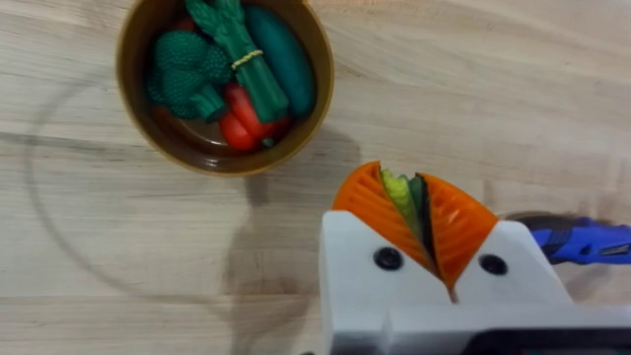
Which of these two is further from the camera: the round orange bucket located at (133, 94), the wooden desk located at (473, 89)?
The wooden desk.
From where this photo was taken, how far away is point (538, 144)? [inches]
17.1 in.
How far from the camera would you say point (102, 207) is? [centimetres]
31.5 cm.
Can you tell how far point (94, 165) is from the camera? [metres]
0.310 m.
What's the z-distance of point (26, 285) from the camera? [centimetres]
30.5 cm.
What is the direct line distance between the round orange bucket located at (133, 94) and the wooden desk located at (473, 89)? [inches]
13.6 in.
